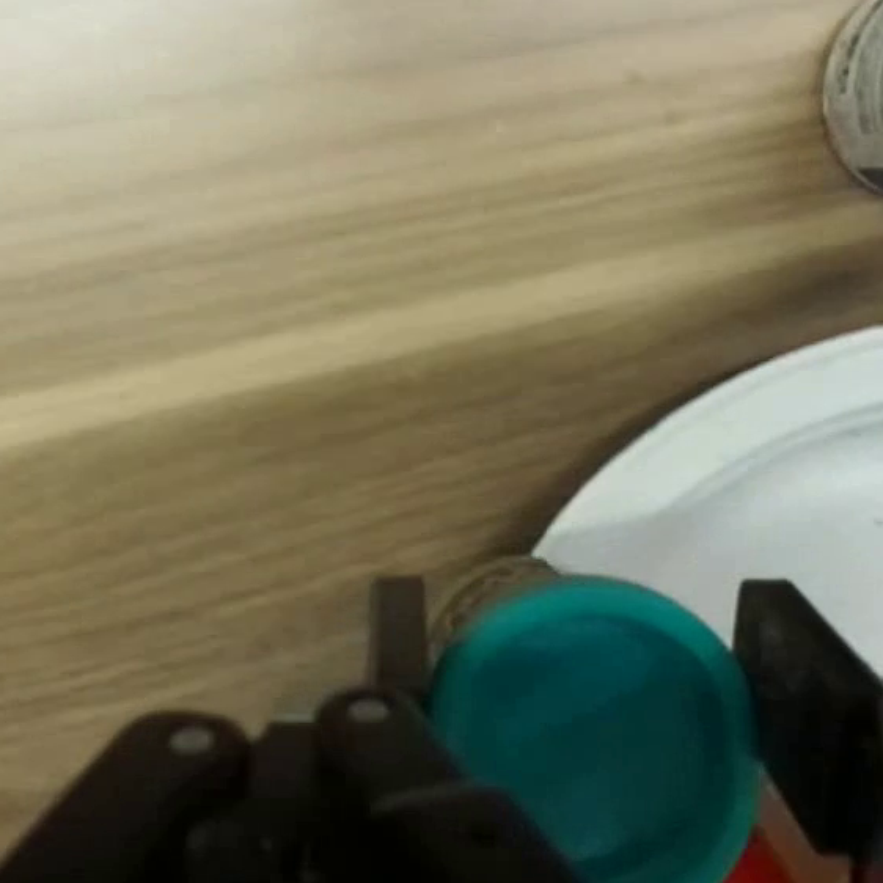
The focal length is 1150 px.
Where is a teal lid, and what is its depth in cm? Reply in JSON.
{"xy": [591, 714], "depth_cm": 16.4}
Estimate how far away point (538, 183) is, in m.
0.247
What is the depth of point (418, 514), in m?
0.267
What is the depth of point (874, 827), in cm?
12.3
